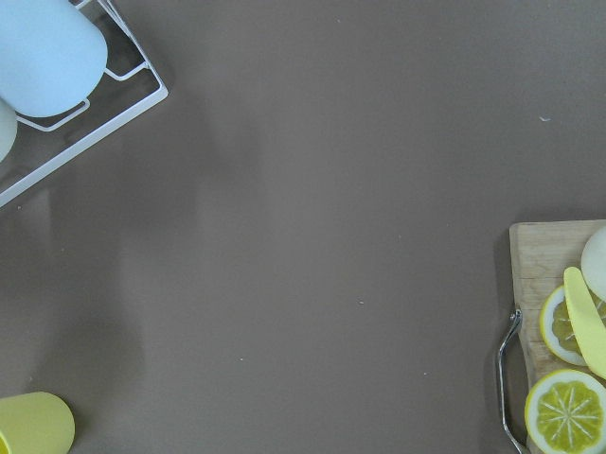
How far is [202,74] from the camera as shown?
36.0cm

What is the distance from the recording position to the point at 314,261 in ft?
1.108

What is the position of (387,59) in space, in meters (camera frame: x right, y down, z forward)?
(0.067, -0.137, 0.353)

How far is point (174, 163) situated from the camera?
1.158 feet

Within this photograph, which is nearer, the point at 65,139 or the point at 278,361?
the point at 278,361

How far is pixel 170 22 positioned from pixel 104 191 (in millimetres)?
151

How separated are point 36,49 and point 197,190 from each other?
5.58 inches

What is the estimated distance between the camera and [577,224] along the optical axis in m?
0.315

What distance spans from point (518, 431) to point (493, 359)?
5.3 cm

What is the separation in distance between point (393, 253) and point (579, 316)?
13.1 centimetres

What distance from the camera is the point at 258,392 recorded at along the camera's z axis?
32.9cm

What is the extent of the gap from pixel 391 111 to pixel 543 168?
0.407 ft

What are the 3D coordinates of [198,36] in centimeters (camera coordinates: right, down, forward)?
(-8.7, -16.0, 36.3)

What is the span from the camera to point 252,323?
335 mm

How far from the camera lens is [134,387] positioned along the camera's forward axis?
0.335 meters

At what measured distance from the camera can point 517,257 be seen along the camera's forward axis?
0.318m

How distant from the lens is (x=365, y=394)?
12.79 inches

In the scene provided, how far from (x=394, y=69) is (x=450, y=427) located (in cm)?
27.5

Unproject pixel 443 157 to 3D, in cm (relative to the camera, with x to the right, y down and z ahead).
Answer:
(10.9, -5.6, 34.1)

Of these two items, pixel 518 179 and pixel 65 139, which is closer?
pixel 518 179

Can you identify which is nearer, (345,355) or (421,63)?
(345,355)
